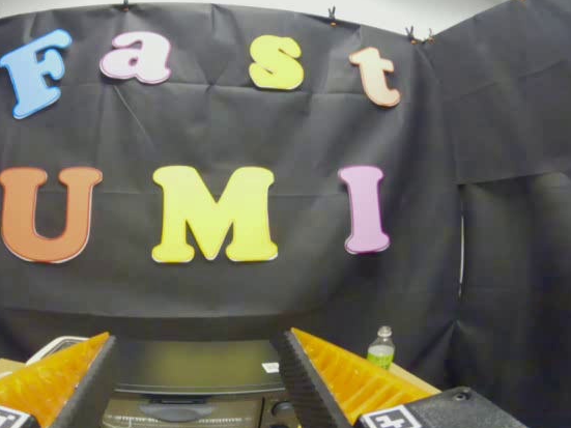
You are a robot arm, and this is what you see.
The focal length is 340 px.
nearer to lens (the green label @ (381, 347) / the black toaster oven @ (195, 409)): The black toaster oven.
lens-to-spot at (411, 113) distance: 1217mm.
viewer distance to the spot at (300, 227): 990mm.
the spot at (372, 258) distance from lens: 1033mm.
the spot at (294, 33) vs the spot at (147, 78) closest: The spot at (147, 78).
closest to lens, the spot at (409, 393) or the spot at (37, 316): The spot at (409, 393).
